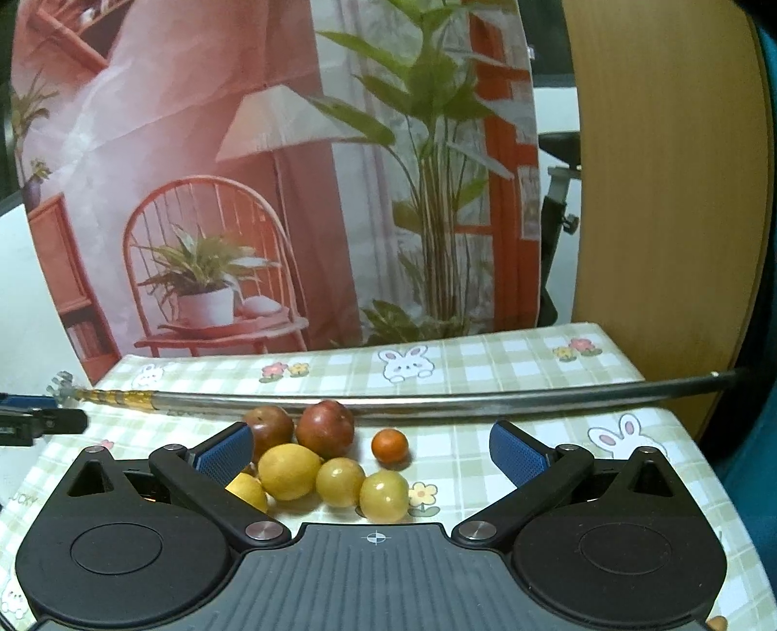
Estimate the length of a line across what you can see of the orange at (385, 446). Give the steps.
Actual span ≈ 3.7 cm
Edge pixels: (371, 446), (408, 446)
Span in the image = 408 - 371 = 37 px
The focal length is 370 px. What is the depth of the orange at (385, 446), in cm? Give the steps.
Depth = focal length × actual span / span in the image = 370 × 3.7 / 37 = 37.0 cm
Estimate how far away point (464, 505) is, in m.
0.30
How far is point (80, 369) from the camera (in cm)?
83.3
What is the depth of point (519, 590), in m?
0.04
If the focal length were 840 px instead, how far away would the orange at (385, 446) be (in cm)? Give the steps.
Depth = focal length × actual span / span in the image = 840 × 3.7 / 37 = 84.0 cm
